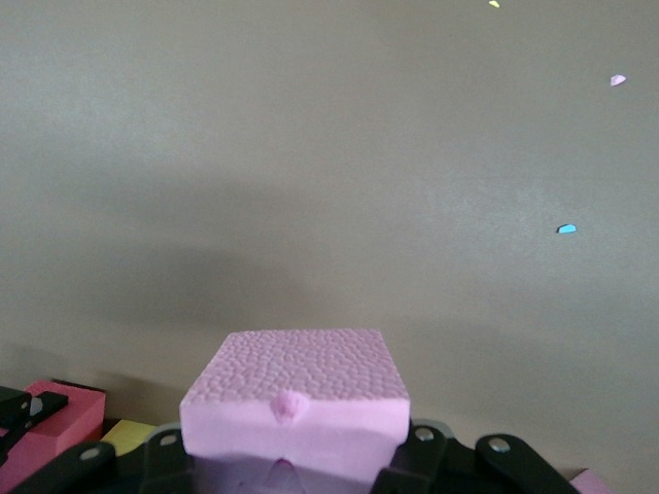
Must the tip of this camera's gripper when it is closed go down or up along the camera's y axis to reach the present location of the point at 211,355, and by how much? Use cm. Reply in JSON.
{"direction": "down", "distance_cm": 3.2}

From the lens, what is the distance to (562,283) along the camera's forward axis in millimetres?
326

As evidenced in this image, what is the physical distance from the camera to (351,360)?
129mm

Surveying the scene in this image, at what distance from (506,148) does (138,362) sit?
35.7 cm

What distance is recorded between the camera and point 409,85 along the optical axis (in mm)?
312

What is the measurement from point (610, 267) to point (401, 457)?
30.7cm

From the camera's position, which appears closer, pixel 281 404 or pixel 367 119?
pixel 281 404

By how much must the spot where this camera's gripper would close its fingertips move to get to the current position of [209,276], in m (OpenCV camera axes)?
(-0.092, -0.036, 0.171)

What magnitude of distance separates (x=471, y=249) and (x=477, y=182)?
0.054 metres

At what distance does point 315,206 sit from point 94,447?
239 millimetres

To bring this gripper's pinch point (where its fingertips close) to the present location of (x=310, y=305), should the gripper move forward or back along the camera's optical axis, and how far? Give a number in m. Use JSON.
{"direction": "forward", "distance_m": 0.171}

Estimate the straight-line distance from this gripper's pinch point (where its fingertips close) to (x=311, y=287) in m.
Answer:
0.171

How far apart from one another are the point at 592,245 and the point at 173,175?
1.138 ft

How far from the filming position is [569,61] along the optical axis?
0.306 meters

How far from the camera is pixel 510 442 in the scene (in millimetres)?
104

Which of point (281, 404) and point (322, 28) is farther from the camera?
point (322, 28)

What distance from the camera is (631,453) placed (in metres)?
0.341

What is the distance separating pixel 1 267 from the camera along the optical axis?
13.41 inches

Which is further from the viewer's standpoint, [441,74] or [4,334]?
[4,334]

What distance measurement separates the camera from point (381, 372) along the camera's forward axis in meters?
0.121

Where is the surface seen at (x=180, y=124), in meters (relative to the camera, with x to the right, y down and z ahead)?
(-0.123, -0.101, 0.321)

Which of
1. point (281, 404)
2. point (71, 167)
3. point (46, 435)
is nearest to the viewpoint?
point (281, 404)

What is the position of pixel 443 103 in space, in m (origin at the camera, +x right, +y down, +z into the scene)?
(0.088, -0.114, 0.312)

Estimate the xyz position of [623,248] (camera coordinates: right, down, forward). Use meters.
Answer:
(0.237, 0.000, 0.321)

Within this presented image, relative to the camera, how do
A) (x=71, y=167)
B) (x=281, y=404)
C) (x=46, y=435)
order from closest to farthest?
1. (x=281, y=404)
2. (x=46, y=435)
3. (x=71, y=167)

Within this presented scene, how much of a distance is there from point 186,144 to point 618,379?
0.410 metres

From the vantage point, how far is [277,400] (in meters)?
0.104
